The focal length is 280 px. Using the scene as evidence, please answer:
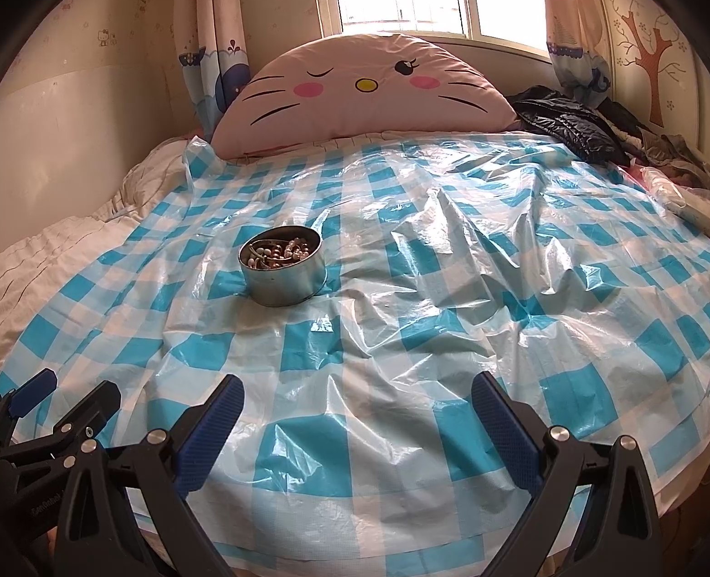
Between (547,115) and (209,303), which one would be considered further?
(547,115)

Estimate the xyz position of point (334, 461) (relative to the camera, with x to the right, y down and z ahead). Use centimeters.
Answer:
(-1.2, 10.2, 14.2)

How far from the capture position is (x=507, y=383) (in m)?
0.167

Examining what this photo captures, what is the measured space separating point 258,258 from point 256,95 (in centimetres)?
82.3

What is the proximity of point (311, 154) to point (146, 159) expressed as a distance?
1.981ft

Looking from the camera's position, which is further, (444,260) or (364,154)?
(364,154)

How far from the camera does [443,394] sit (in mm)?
170

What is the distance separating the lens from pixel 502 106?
0.744 m

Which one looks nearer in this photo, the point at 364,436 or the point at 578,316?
the point at 364,436

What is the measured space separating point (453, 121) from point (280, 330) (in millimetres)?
892

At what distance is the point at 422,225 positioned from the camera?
349 millimetres

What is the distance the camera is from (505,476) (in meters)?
0.118

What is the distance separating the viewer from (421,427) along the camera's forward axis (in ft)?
0.503

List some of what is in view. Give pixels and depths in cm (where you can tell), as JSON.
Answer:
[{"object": "window", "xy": [402, 12]}, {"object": "crinkled plastic sheet", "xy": [402, 312], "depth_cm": 26.5}]

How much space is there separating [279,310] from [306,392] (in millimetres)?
118

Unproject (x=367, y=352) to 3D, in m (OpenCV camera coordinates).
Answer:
(0.010, 0.051, 0.222)

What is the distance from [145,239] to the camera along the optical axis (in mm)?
454

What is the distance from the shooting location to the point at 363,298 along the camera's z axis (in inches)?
11.17
